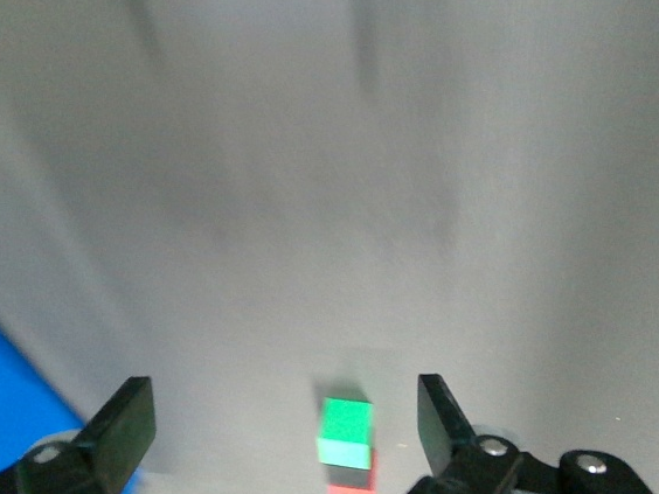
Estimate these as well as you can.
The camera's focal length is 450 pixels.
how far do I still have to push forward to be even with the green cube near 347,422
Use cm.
16 cm
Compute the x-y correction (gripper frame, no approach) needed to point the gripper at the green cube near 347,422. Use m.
0.03 m to the right, then 0.09 m down
